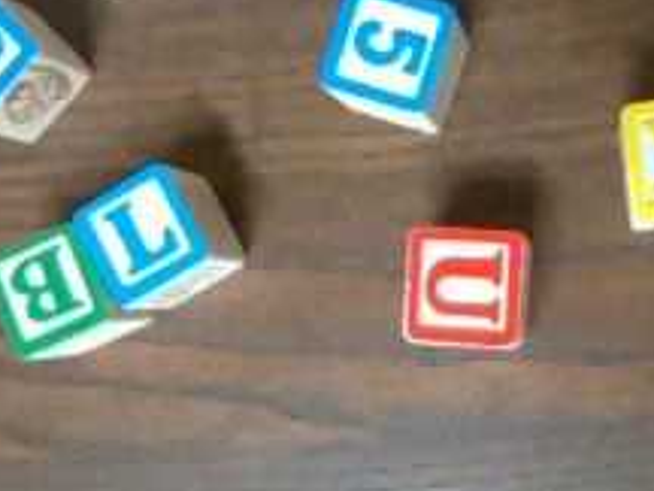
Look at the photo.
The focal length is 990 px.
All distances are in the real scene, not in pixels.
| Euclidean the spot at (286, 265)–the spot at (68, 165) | 7.6cm. |
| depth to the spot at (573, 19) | 27.9cm. |
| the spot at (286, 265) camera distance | 29.7cm. |
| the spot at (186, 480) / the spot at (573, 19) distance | 17.7cm. |
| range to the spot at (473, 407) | 27.9cm. |
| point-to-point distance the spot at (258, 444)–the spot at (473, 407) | 6.6cm. |
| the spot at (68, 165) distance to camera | 31.8cm. |
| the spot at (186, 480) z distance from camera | 30.2cm. |
